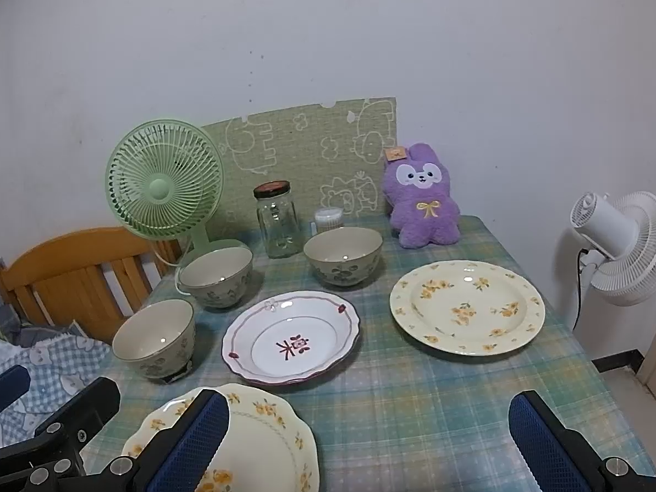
From the camera's view, does the white fan seen at (634, 233) sit to the right or to the left of the purple plush rabbit?
=> Right
Which way, left or right, should the grey-beige ceramic bowl seen at (335, 250) be dragged across the image to reach the white fan seen at (634, 233)?
=> Right
For the green fan seen at (164, 178) to end up horizontally centred in the image, which way sideways does it need to move?
=> Right
